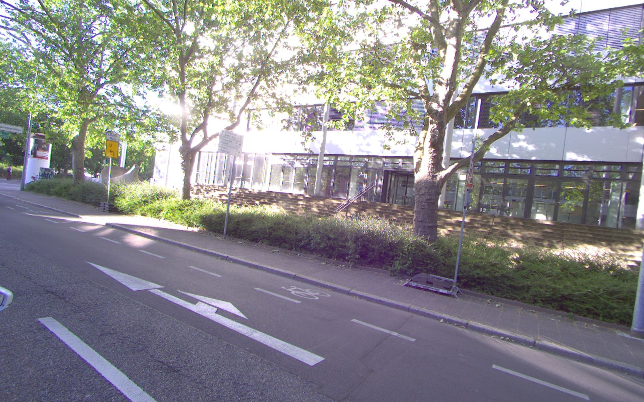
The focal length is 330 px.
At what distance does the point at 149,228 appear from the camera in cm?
1169

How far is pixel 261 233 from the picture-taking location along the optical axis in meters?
10.8

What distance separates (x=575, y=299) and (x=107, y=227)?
13592mm

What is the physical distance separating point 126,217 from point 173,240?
18.8 feet

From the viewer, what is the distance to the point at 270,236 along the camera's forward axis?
1059cm

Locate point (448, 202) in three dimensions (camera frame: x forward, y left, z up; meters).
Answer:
(20.26, -7.63, 0.41)

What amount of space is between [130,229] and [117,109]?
1546 centimetres

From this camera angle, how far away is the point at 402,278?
811cm

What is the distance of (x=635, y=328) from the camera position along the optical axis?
19.0 feet

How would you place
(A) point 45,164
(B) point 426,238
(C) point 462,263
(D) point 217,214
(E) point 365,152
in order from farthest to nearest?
(A) point 45,164
(E) point 365,152
(D) point 217,214
(B) point 426,238
(C) point 462,263

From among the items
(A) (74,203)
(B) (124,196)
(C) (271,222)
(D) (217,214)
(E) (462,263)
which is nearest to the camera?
(E) (462,263)

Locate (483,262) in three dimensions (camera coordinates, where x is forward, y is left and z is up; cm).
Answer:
(765, -369, -116)

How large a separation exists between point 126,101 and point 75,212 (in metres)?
9.74

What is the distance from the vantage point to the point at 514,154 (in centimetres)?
1837

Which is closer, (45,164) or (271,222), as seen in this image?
(271,222)

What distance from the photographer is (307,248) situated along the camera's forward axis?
32.2 ft

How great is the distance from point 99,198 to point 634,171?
1172 inches

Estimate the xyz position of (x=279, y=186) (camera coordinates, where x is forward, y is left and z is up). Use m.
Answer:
(28.72, 3.78, 1.93)

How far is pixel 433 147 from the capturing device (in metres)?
8.58

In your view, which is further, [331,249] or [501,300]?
[331,249]

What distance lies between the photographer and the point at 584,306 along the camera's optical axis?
6.40m

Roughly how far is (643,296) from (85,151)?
27.6 meters

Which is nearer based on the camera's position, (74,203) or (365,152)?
(74,203)
